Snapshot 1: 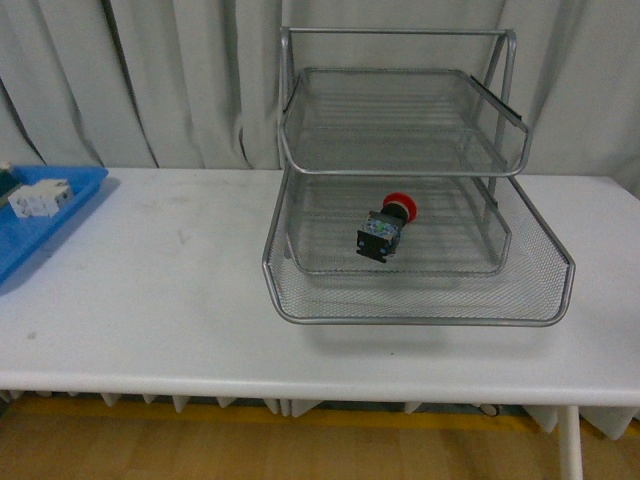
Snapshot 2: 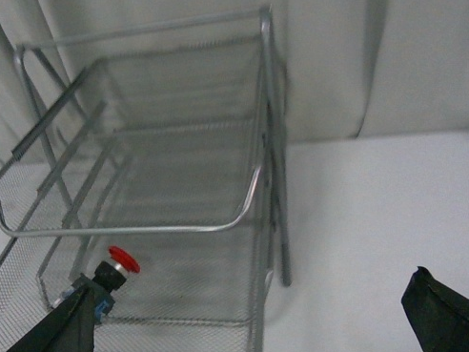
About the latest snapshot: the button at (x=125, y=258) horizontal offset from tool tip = Left 8 centimeters.
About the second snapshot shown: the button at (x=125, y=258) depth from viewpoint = 35 centimeters.
